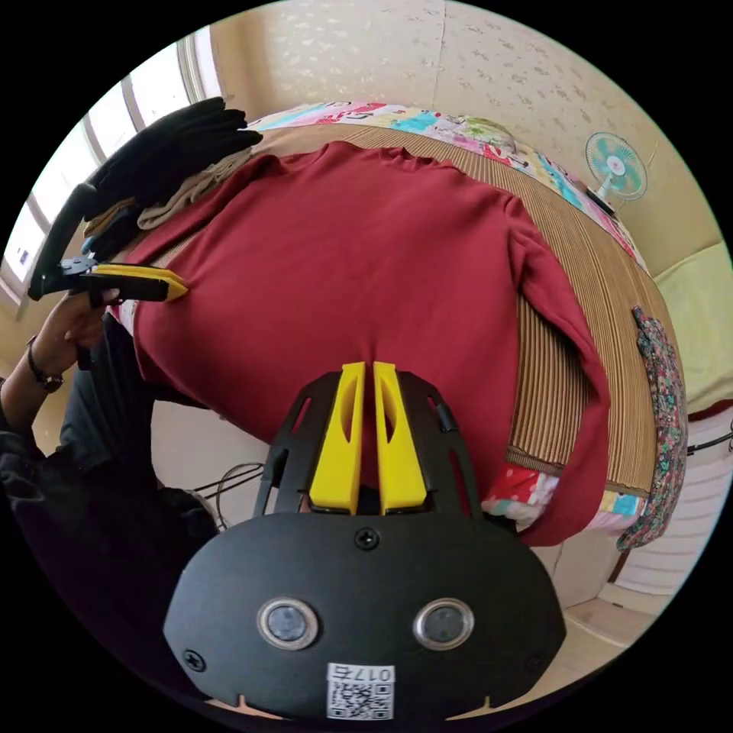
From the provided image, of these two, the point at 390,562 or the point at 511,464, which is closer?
the point at 390,562

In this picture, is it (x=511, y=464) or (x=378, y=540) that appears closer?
(x=378, y=540)

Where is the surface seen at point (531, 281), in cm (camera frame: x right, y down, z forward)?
(19.9, -11.3, 20.0)

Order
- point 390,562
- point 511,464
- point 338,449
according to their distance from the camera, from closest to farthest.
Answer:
point 390,562, point 338,449, point 511,464

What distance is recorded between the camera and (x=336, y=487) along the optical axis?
0.062 metres

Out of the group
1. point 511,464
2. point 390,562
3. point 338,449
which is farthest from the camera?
point 511,464

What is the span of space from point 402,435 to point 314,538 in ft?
0.157

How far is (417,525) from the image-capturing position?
0.152 ft

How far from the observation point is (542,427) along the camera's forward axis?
16.9cm

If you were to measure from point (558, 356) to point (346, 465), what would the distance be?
272 mm

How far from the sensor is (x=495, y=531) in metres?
0.043

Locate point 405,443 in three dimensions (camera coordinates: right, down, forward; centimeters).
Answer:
(1.4, 2.5, 7.6)

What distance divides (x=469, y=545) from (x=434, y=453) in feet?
0.115

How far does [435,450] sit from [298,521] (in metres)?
0.051

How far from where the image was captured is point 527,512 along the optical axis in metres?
0.166

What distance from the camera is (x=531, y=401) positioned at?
0.578 feet

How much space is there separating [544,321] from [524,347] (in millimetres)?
63

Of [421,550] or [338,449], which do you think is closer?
[421,550]

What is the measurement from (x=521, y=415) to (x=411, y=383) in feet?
0.477

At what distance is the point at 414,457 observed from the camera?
71 millimetres

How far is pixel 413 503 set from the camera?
59 millimetres

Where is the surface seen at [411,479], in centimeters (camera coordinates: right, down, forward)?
(1.5, 3.4, 6.5)

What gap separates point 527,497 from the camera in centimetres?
16.1
